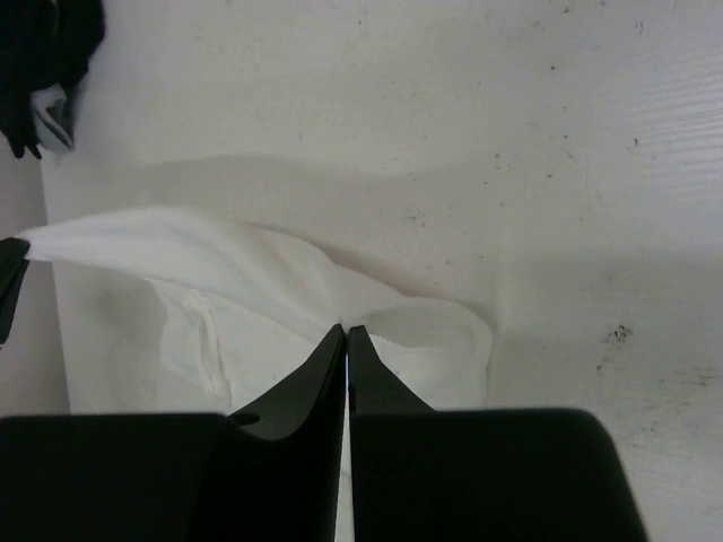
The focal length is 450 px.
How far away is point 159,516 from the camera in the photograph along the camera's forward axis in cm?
2.9

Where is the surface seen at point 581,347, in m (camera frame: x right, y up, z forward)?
(0.098, -0.033, 0.199)

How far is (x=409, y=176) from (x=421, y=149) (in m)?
0.016

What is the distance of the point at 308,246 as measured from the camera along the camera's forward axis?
0.290m

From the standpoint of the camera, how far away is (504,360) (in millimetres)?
223

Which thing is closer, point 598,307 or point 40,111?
point 598,307

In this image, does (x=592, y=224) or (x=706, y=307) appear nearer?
(x=706, y=307)

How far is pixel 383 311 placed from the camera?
254 mm

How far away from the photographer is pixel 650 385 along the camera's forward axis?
0.184 m

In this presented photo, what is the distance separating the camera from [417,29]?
232 millimetres

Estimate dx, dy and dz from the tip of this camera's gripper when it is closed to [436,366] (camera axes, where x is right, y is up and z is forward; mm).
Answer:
(45, -31, 94)

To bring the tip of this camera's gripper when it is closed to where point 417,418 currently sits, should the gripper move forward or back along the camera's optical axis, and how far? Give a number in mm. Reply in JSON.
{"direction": "back", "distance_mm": 116}

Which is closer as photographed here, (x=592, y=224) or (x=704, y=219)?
(x=704, y=219)

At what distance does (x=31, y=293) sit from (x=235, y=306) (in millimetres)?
510

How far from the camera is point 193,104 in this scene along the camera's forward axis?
368mm

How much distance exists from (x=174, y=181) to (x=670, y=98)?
37.0 centimetres

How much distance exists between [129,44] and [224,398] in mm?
348

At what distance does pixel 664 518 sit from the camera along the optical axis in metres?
0.186

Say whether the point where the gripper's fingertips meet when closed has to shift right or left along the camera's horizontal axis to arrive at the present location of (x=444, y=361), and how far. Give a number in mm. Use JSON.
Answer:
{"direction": "right", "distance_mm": 49}

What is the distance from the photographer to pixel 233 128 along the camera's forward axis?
33.8 centimetres

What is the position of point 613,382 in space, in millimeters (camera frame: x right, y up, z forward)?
(109, -47, 192)

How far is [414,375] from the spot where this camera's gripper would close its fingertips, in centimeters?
11.4

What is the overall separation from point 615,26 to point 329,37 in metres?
0.160

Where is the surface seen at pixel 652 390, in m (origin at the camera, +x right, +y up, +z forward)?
(0.121, -0.048, 0.183)

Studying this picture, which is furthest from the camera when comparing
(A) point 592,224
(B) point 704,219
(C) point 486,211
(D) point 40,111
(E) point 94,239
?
(D) point 40,111

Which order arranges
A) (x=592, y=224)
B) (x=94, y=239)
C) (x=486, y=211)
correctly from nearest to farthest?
1. (x=592, y=224)
2. (x=486, y=211)
3. (x=94, y=239)

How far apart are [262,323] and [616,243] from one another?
0.242 metres
